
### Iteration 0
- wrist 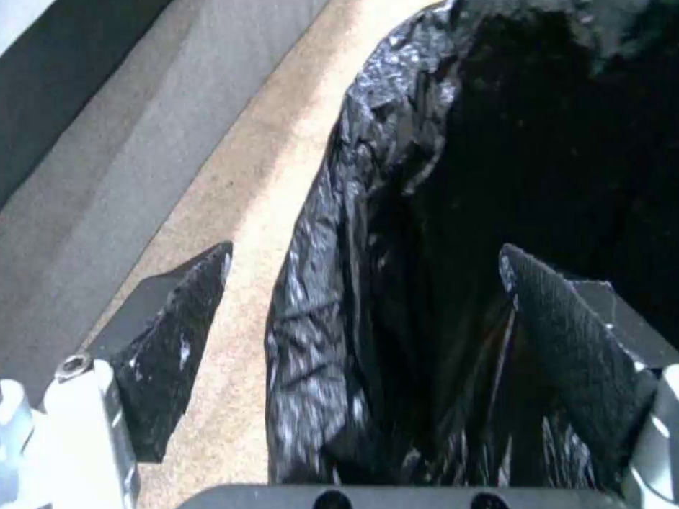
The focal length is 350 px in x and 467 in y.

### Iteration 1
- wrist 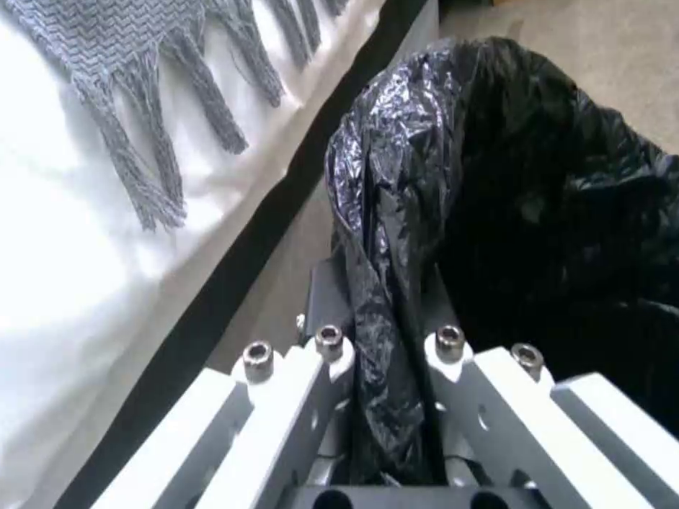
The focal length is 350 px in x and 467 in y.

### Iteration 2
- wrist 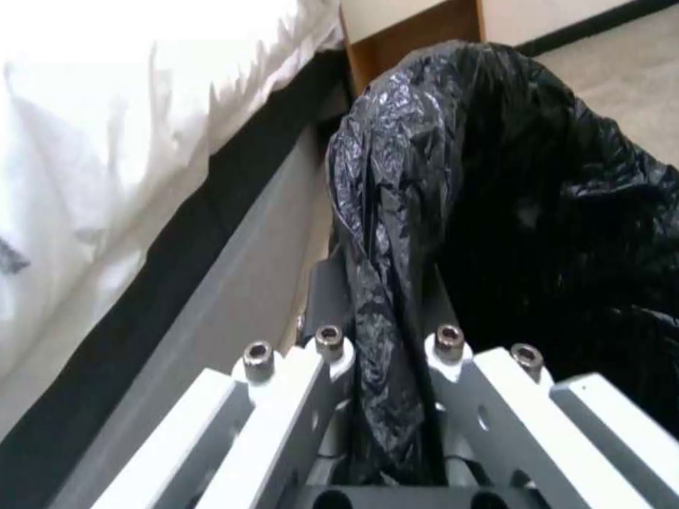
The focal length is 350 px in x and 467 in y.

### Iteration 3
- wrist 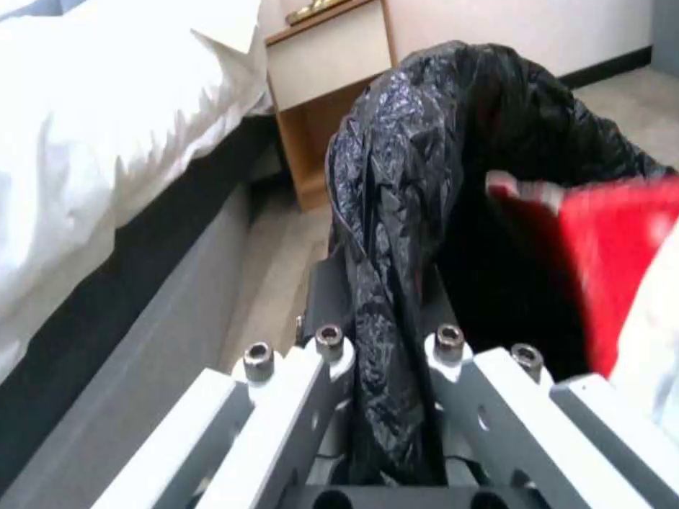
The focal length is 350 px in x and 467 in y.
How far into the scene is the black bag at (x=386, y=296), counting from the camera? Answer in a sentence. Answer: The black bag at (x=386, y=296) sits 10.0 cm from the camera.
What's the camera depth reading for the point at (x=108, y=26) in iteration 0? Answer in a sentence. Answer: Measured from the camera, the point at (x=108, y=26) in iteration 0 is 28.5 cm away.
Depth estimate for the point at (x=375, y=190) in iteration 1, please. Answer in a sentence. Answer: The range from the camera to the point at (x=375, y=190) in iteration 1 is 11.6 cm.
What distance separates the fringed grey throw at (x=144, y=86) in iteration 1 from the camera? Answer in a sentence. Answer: The camera's distance to the fringed grey throw at (x=144, y=86) in iteration 1 comes out to 27.1 cm.
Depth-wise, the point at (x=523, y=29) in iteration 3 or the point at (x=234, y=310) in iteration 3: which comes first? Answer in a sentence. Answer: Of the point at (x=523, y=29) in iteration 3 and the point at (x=234, y=310) in iteration 3, the lower depth value goes to the point at (x=234, y=310) in iteration 3.
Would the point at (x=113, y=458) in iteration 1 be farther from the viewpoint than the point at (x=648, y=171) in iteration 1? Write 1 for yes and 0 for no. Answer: 1
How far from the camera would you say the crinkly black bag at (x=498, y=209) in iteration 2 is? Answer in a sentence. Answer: The estimated depth of the crinkly black bag at (x=498, y=209) in iteration 2 from the camera is 17.8 cm.
